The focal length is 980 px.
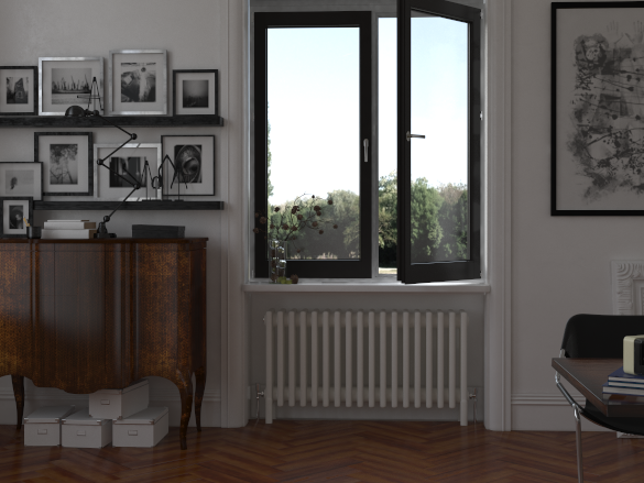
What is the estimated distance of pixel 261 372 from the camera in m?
6.58

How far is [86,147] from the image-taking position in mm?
6197

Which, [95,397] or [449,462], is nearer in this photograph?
[449,462]

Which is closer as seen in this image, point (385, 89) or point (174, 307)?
point (174, 307)

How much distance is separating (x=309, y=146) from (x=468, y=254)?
4.11 feet

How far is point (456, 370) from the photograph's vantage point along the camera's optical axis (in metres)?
6.49

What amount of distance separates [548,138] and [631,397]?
3.14m

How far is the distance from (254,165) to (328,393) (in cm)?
156

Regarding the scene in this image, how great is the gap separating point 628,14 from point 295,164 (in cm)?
229

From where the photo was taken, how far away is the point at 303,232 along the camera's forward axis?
253 inches

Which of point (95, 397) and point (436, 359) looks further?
point (436, 359)

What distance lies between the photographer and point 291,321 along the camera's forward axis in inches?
248

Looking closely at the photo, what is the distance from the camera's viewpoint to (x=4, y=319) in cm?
563

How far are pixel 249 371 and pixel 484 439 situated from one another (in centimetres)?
163

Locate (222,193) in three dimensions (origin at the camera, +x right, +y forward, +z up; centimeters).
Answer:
(-62, 615, 31)

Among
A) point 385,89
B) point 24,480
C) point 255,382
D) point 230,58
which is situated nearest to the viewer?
point 24,480

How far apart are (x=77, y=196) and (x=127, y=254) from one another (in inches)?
36.1

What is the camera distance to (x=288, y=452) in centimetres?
553

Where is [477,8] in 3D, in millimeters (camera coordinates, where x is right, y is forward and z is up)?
(1002, 6260, 1506)

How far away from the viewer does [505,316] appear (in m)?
6.06

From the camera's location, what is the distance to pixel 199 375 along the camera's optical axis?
6049mm

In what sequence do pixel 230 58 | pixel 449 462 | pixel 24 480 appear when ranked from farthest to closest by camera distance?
pixel 230 58 > pixel 449 462 > pixel 24 480

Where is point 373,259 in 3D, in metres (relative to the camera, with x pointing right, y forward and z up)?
(0.34, 6.39, -0.11)
